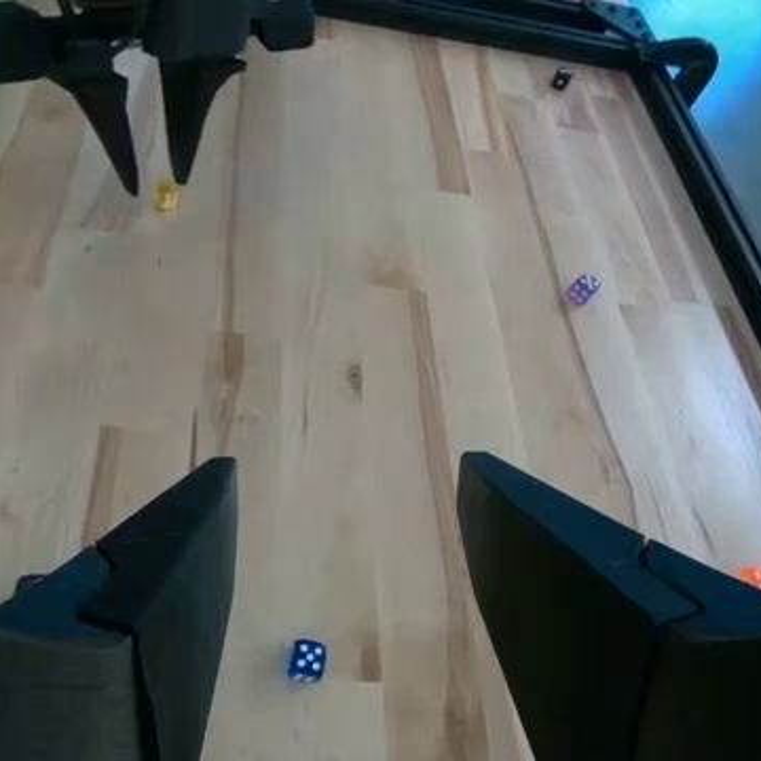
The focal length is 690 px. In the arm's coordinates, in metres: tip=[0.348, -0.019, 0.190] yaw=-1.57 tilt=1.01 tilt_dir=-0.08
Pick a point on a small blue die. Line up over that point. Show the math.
Small blue die: at (307, 664)
Going straight down, the gripper lands at: (252, 727)
Offset right in the image: about 0.020 m
Offset up in the image: about 0.022 m
Image right, in the arm's axes = (cos(yaw), sin(yaw)) = (cos(-1.57), sin(-1.57)) = (0.001, -1.000)
Image up, in the arm's axes = (-sin(yaw), cos(yaw)) = (1.000, 0.001)
Move = offset right * image right + offset up * image up = 0.020 * (0.001, -1.000) + 0.022 * (1.000, 0.001) = (0.022, -0.020) m
New position = tip + move = (0.348, -0.019) + (0.022, -0.020) = (0.370, -0.039) m
Length of the move = sqrt(0.022^2 + (-0.020)^2) = 0.030 m
Lined up already (within 0.02 m)? 0.030 >= 0.02, so no
